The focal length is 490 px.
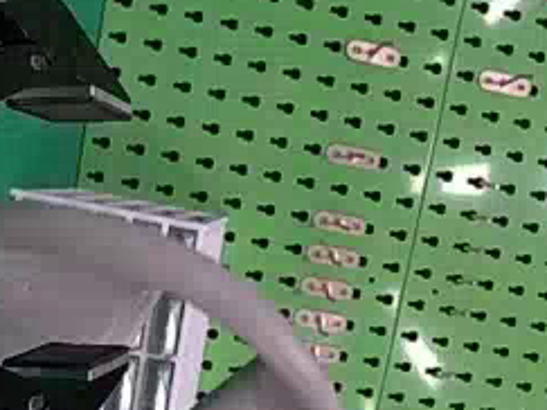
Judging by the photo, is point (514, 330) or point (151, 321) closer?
point (151, 321)

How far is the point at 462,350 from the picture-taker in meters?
0.69

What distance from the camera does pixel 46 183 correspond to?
0.65 m

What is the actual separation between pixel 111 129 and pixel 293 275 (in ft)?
1.07

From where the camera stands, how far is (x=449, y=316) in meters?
0.69

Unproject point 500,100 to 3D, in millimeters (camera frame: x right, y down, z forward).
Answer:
(328, -152, 672)

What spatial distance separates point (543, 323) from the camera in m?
0.69

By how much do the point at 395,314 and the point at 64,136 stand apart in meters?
0.51

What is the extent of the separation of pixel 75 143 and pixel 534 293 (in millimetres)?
692

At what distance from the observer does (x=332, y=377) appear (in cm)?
71.0

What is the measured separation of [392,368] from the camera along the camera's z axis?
2.307ft

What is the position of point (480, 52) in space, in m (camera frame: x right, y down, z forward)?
(0.296, -0.218, 0.672)

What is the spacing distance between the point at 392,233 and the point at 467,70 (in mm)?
257

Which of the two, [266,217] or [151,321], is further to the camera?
[266,217]

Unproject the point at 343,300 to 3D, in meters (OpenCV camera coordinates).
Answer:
(0.104, 0.141, 0.704)

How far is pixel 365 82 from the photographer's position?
68.6 centimetres

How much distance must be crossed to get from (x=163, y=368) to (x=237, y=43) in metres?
0.44

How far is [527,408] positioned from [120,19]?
826 mm

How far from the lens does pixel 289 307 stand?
0.71m

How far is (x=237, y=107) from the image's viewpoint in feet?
2.31
